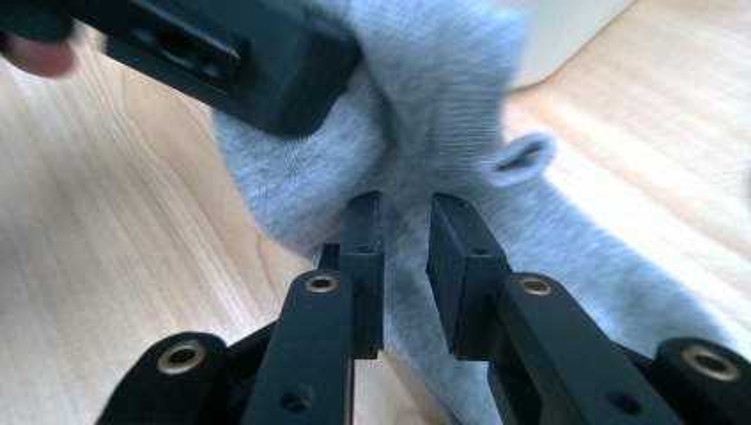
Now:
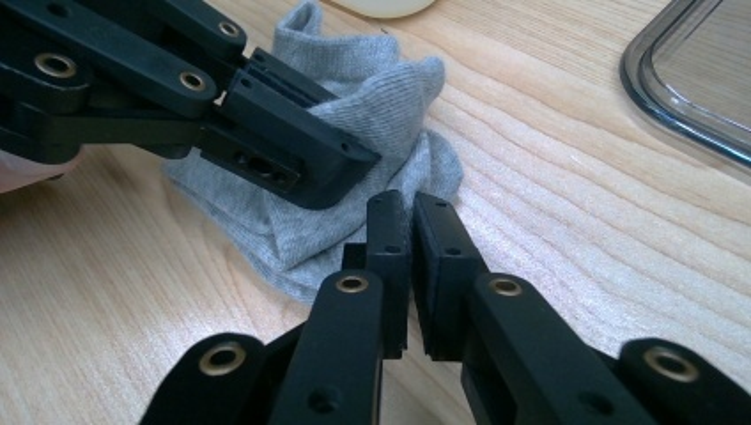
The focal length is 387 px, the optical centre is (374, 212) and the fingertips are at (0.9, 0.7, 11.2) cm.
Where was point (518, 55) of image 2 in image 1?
[643, 149]
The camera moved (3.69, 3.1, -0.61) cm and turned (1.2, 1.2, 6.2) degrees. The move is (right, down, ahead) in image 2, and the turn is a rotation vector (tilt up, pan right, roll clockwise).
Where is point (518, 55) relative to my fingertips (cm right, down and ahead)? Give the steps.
Match in image 1: (643, 149)
Lens distortion: small
With the camera's turn undone = (643, 149) rotated by (-1.2, -1.2, -6.2) degrees = (622, 130)
Parallax in x = 622 - 518 = 104 px
Pixels from centre = 622 - 374 = 248 px
Depth = (focal length · move right - pixels from centre · move ahead) / parallax = (387 · 3.69 - 248 · (-0.61)) / 104 = (1428.03 - (-151.28)) / 104 = 1579.31 / 104 = 15.2 cm
Right of the camera = (x - centre x) · depth / focal length = (518 - 374) · 15.2 / 387 = 5.7 cm
Down from the camera = (y - centre y) · depth / focal length = (55 - 212) · 15.2 / 387 = -6.2 cm
Offset = (right, down, depth) - fingertips = (5.7, -6.2, 15.2) - (0.9, 0.7, 11.2) = (4.8, -6.9, 4.0) cm
Is that point where the fingertips would close? no
